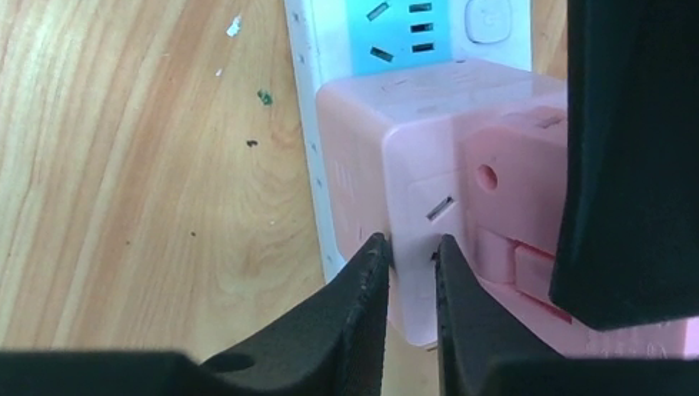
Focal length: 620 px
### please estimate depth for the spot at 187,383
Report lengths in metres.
0.04 m

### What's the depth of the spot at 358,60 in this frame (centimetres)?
19 cm

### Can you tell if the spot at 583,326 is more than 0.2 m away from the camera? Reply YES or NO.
NO

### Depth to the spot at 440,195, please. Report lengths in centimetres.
15 cm

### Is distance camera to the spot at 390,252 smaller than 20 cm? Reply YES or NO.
YES

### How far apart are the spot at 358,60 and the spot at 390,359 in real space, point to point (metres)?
0.13 m

